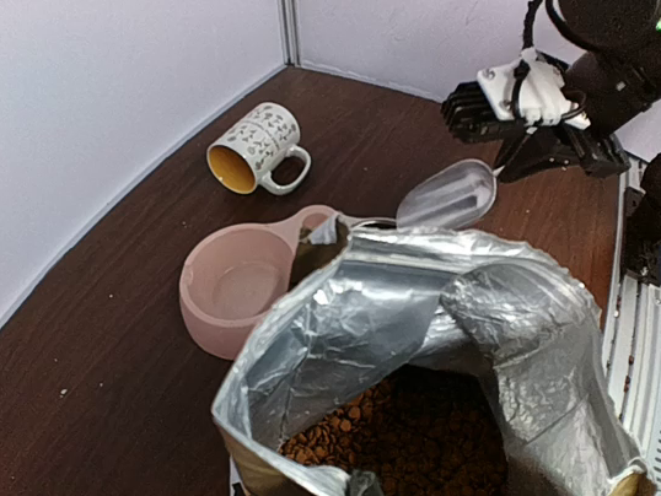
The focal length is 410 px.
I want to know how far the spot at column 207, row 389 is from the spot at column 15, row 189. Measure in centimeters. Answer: roughly 38.7 cm
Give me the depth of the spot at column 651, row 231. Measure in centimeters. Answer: It's 46.9 cm away.
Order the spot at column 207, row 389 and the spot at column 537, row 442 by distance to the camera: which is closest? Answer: The spot at column 537, row 442 is the nearer one.
